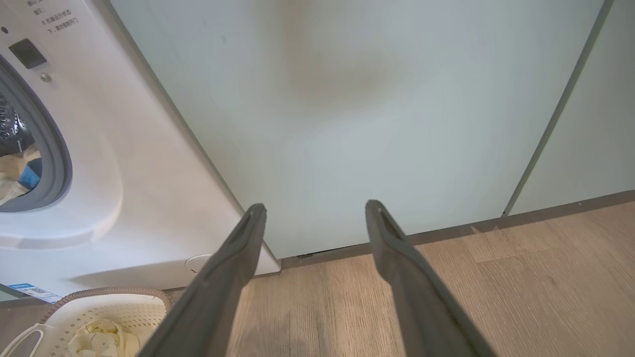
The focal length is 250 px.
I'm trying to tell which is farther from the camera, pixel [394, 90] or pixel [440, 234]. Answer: pixel [440, 234]
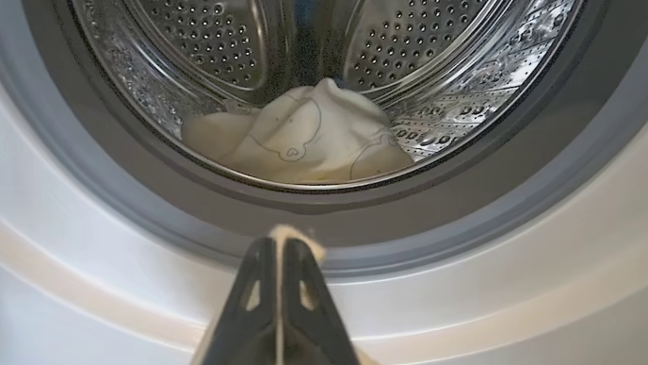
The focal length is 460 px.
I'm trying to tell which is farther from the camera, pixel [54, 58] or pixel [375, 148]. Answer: pixel [375, 148]
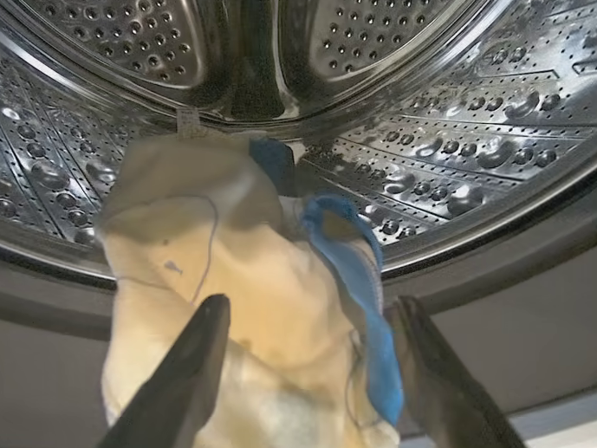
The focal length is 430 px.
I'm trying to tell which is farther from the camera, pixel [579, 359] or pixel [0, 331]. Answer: pixel [0, 331]
